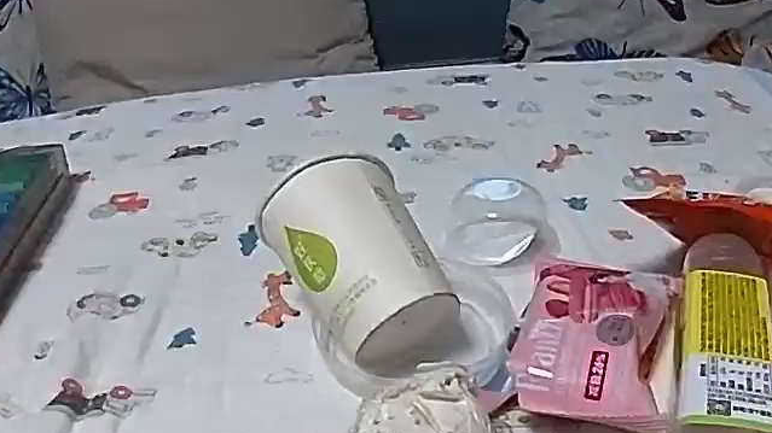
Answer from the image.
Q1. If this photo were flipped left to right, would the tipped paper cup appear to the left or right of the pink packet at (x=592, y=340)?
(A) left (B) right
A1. B

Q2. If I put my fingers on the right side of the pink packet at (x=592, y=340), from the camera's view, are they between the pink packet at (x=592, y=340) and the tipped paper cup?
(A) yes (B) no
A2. B

